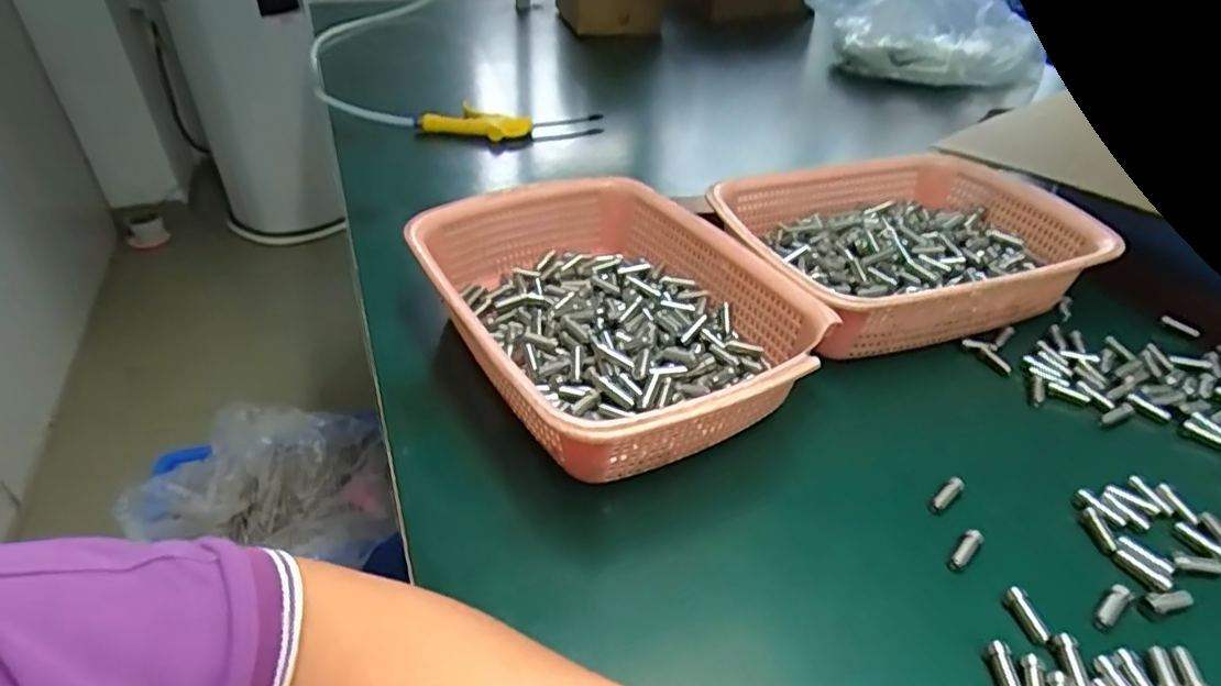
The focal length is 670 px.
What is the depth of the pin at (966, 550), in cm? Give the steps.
Edges: (978, 530), (954, 570)
Real span ≈ 2.6 cm
Span in pixels = √((978 − 954)² + (570 − 530)²) = 47 px
Distance from the camera = focal length × real span / span in pixels = 670 × 2.6 / 47 = 37.1 cm
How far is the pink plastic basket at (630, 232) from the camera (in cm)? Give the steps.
Edges: (529, 183), (694, 454)
Real span ≈ 23.0 cm
Span in pixels = √((694 − 529)² + (454 − 183)²) = 317 px
Distance from the camera = focal length × real span / span in pixels = 670 × 23.0 / 317 = 48.6 cm
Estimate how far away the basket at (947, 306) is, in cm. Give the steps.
Edges: (706, 193), (1122, 252)
Real span ≈ 36.4 cm
Span in pixels = √((1122 − 706)² + (252 − 193)²) = 420 px
Distance from the camera = focal length × real span / span in pixels = 670 × 36.4 / 420 = 58.1 cm
